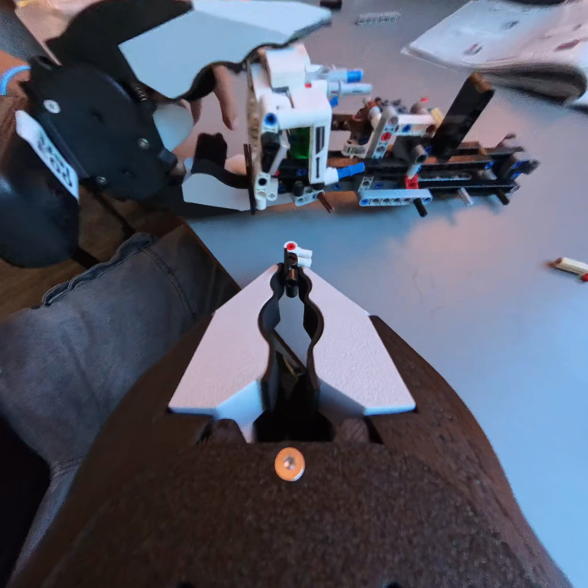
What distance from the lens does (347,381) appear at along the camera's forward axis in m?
0.070

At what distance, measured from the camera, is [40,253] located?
0.106m

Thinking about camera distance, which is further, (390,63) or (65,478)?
(390,63)

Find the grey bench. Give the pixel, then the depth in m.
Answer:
(445, 302), 0.163 m

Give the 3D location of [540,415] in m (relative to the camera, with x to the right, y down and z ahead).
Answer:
(0.133, 0.066, 0.133)

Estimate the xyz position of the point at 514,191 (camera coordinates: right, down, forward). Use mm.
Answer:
(175, -81, 196)

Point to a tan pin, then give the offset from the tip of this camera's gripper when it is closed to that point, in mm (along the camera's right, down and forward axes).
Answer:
(569, 265), offset (183, -3, 11)

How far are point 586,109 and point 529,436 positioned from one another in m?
0.316

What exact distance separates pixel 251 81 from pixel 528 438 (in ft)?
0.773

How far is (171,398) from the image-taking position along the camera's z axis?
66 millimetres

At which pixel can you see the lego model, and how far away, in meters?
(366,152), 0.169 meters

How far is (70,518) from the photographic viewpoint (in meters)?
0.046

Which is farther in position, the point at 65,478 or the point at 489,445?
the point at 65,478

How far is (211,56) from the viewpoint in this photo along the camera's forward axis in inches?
4.82

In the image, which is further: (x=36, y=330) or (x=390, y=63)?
(x=36, y=330)

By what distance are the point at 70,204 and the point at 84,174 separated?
49 mm

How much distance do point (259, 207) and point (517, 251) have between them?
0.608 feet

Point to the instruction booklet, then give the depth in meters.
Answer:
(496, 41), 0.289 meters

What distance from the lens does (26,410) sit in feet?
0.908

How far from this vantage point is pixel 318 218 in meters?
0.199

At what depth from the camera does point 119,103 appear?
131 millimetres
